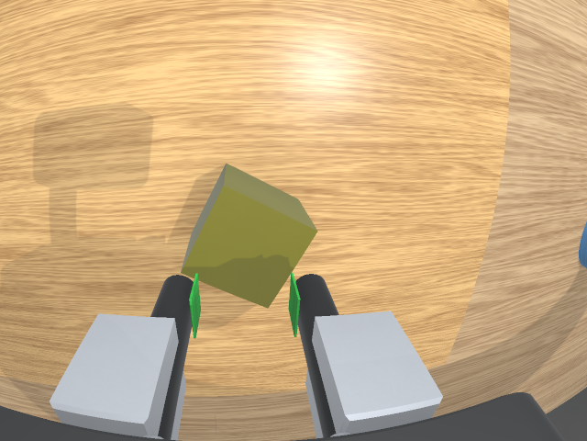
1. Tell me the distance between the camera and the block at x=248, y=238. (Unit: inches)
5.7
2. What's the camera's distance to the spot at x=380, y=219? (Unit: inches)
8.1
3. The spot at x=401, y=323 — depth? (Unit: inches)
9.7
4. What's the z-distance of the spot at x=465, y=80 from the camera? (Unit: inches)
7.2
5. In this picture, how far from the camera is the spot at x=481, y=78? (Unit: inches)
7.2
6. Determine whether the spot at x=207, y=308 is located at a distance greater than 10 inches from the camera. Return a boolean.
False
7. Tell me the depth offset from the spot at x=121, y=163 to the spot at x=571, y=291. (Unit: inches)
5.2
